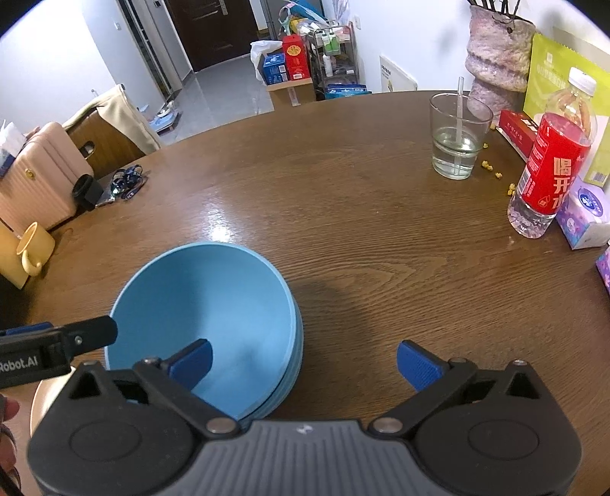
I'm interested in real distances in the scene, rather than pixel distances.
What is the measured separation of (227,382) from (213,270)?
0.330ft

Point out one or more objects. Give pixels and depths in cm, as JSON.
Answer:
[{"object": "blue bowls", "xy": [206, 305], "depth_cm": 26.1}, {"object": "wooden table", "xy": [362, 198], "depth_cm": 36.2}]

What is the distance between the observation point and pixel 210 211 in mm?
407

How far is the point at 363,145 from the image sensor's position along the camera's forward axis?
424 mm

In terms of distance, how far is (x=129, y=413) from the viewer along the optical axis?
0.052 meters

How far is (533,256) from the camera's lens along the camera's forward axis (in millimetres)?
271

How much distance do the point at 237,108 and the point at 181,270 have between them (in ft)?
8.532

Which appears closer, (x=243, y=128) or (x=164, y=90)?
(x=243, y=128)

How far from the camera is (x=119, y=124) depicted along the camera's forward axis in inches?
23.09

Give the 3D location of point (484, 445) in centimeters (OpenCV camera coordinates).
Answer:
(3.8, 3.6, 4.3)

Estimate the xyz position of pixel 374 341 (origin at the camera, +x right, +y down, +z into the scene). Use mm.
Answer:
(66, 65, 266)

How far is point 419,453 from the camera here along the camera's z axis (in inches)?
1.79

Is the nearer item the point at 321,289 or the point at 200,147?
the point at 321,289

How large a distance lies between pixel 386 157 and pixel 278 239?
0.215 m

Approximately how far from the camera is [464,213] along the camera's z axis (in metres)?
0.322

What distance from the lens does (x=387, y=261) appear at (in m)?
0.308

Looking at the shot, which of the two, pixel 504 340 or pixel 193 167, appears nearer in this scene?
pixel 504 340

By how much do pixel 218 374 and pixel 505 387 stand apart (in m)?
0.232
